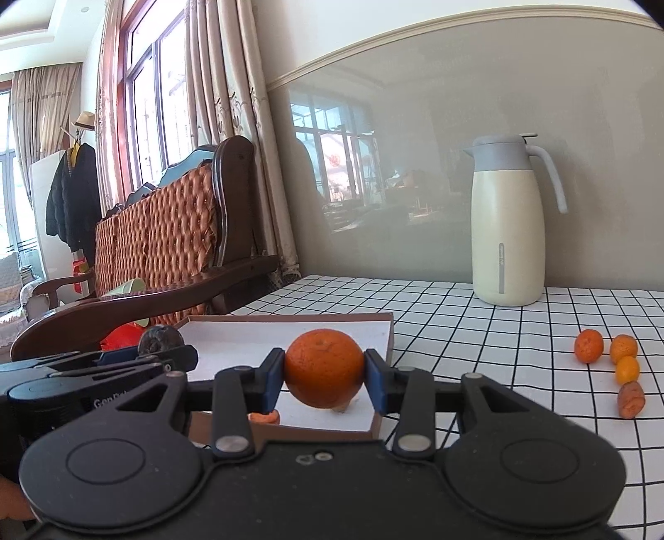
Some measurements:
<question>Give the depth of the round orange @ x=325, y=368 relative to the camera. In cm, please.</question>
<answer>About 11.9cm.</answer>
<question>Give the depth of the point at x=294, y=459 relative to the camera. In cm, please.</question>
<answer>About 5.3cm.</answer>
<question>Give the depth of the point at x=164, y=480 relative to the camera. In cm, please.</question>
<answer>About 4.1cm.</answer>
<question>Give the depth of the point at x=232, y=86 relative to the camera. In cm, please.</question>
<answer>About 73.1cm.</answer>
<question>Give the depth of the point at x=254, y=131 relative to the camera. In cm, please.</question>
<answer>About 75.1cm.</answer>
<question>Give the depth of the point at x=408, y=193 relative to the camera. In cm, please.</question>
<answer>About 62.3cm.</answer>
